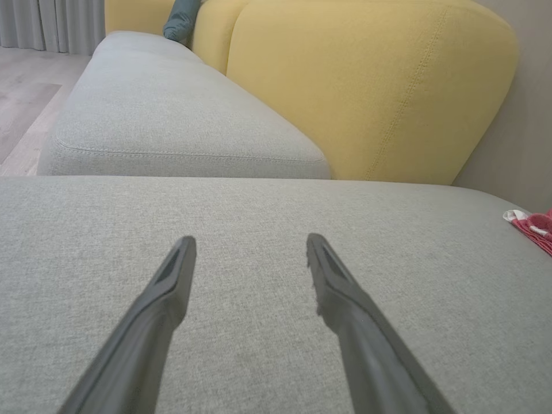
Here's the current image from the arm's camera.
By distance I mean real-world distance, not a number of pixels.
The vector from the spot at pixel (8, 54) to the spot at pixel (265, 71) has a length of 107.1 inches.
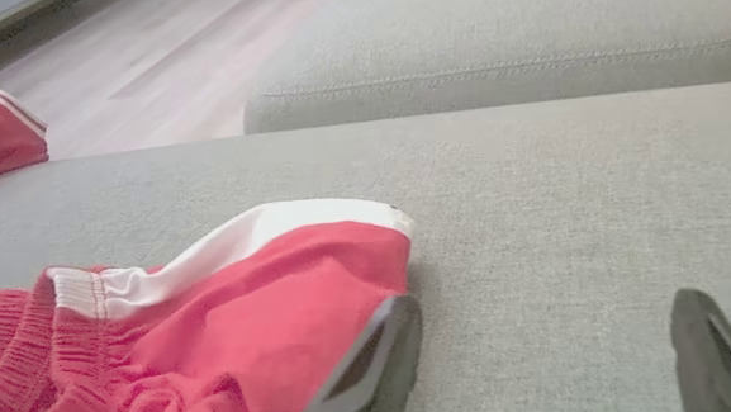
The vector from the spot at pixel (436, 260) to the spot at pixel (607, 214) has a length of 3.1 inches.
